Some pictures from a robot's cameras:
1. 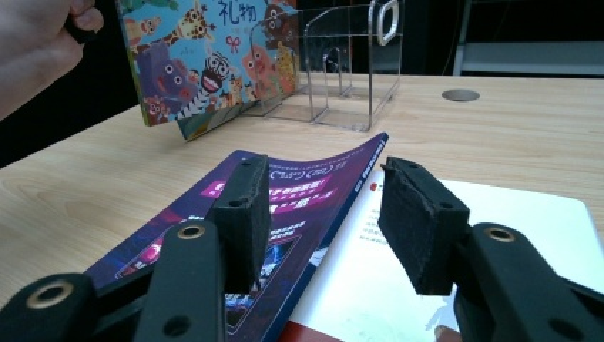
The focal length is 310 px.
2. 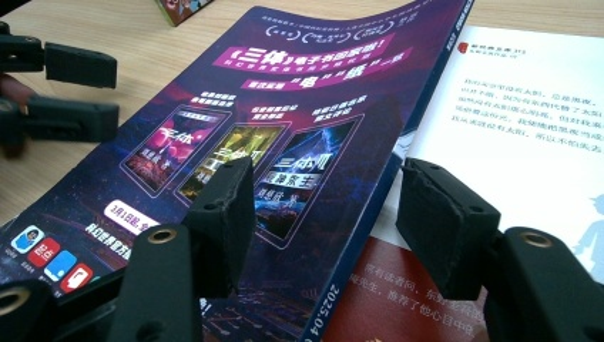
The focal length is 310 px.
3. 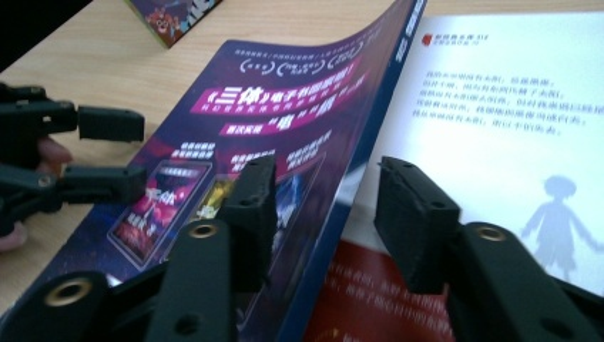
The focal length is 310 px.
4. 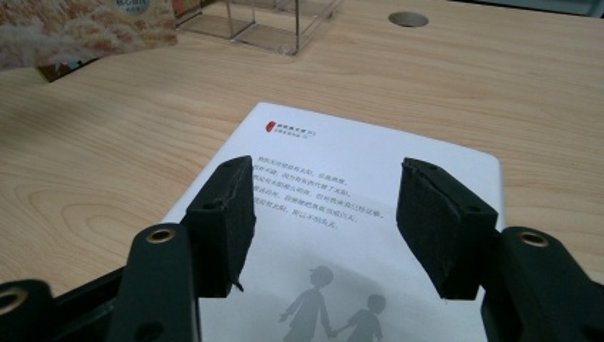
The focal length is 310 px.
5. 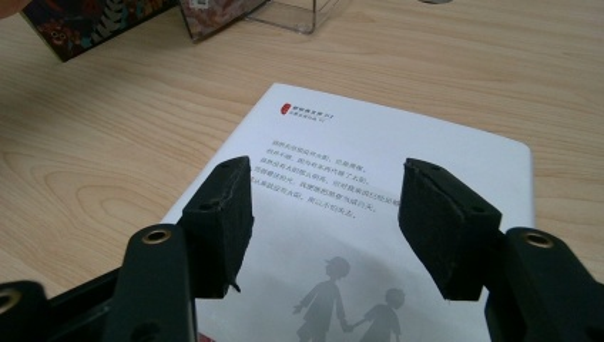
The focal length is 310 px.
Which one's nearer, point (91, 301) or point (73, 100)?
point (91, 301)

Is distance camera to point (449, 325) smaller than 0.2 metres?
Yes

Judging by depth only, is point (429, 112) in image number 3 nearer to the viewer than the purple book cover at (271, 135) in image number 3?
Yes

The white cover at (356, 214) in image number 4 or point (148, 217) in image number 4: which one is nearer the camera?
white cover at (356, 214) in image number 4

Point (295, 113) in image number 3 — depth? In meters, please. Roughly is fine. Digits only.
0.19

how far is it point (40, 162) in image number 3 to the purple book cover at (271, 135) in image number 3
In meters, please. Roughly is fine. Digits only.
0.17

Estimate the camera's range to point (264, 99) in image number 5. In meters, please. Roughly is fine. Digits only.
0.19

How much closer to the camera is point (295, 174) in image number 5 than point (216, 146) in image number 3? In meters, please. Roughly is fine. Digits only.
0.05

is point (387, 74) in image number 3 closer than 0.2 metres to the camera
Yes

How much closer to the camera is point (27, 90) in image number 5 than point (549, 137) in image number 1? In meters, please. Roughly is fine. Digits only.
0.06

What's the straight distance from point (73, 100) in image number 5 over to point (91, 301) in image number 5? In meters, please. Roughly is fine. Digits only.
0.26

